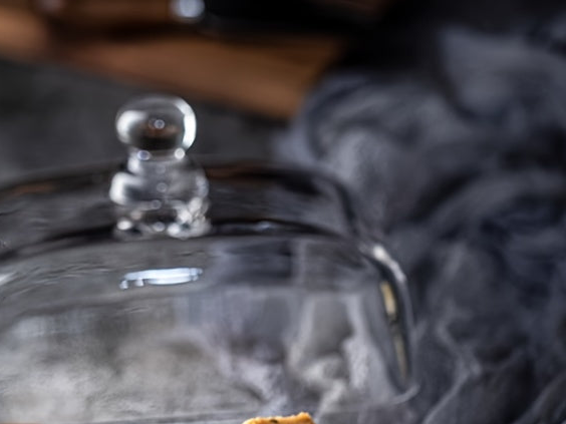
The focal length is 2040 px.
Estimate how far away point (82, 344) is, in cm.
77.6
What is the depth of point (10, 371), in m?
0.761
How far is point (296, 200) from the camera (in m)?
0.772
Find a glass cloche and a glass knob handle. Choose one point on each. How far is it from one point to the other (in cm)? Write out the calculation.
Glass cloche: pixel (160, 296), depth ~ 75.7 cm
Glass knob handle: pixel (159, 170), depth ~ 73.7 cm
Difference across the image ~ 4.5 cm
Depth difference = 75.7 - 73.7 = 2.0 cm
Total distance = sqrt(difference across the image**2 + depth difference**2) = sqrt(4.5**2 + 2.0**2) = 4.9 cm
